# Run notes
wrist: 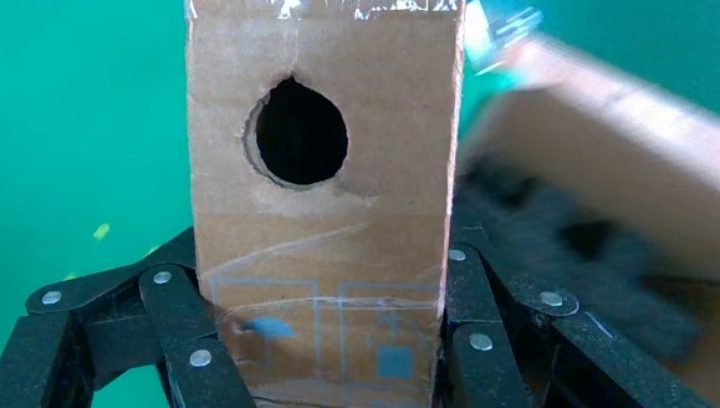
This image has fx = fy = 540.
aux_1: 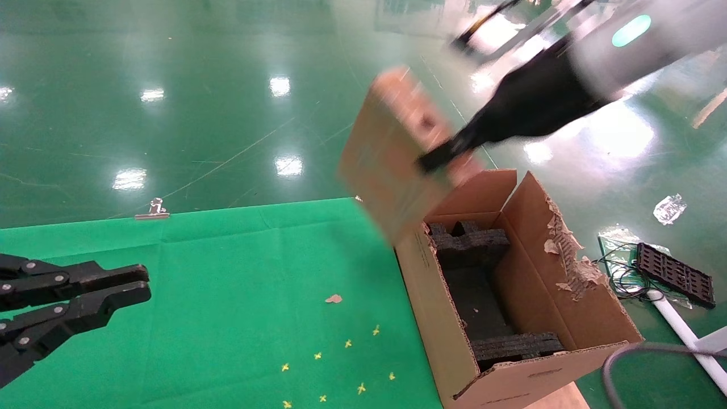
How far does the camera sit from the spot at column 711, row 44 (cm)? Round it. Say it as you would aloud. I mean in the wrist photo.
Fifty-one centimetres.

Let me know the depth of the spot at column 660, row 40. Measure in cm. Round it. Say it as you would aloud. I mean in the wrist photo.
Fifty-one centimetres.

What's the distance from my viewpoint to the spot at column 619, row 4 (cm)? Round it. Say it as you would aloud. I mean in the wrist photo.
Fifty-one centimetres.

